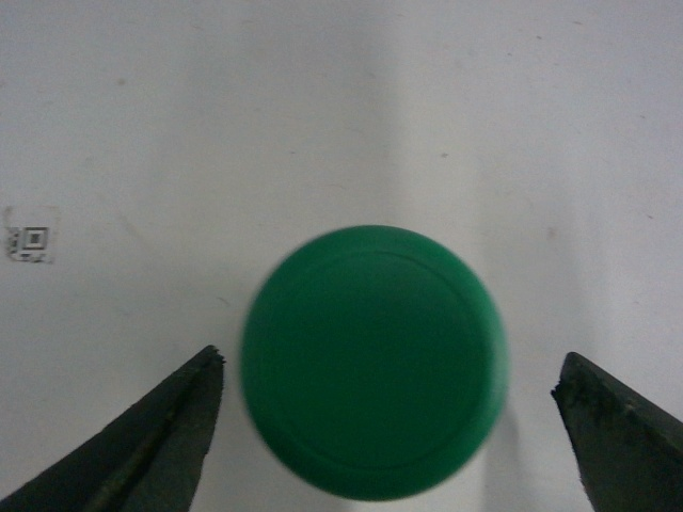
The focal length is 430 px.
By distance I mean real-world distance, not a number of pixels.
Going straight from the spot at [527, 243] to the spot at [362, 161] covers 6.0 centimetres.
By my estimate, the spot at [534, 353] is 13.2 centimetres from the camera.
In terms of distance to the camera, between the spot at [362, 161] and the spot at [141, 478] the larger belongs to the spot at [362, 161].
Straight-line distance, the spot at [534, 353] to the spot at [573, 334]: 1.4 centimetres.
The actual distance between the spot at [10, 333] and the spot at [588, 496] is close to 16.4 centimetres.
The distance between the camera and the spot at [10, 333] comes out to 13.3 centimetres.
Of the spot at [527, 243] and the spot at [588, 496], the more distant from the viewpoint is the spot at [527, 243].
